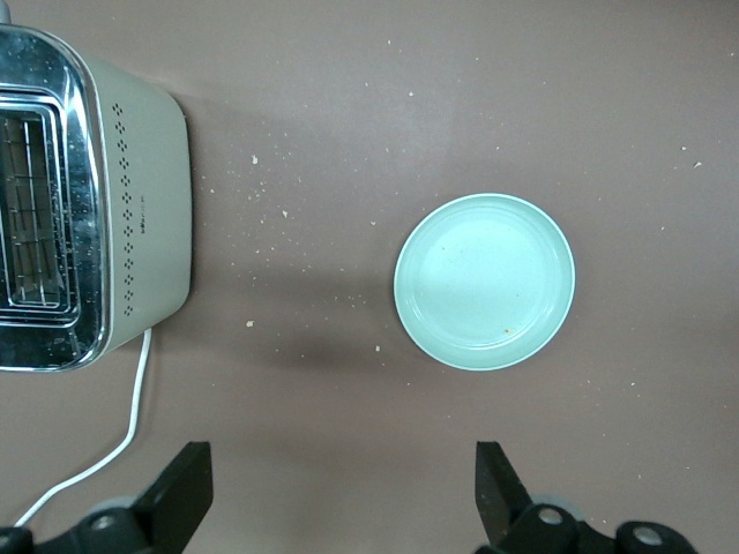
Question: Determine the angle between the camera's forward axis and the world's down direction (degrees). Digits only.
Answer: 11

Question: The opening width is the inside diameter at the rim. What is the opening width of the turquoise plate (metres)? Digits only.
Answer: 0.19

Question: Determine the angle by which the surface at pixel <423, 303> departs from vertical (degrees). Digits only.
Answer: 81

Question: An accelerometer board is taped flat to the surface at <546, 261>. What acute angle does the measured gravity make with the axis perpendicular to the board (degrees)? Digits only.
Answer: 16

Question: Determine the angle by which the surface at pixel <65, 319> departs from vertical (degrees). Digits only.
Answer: 87

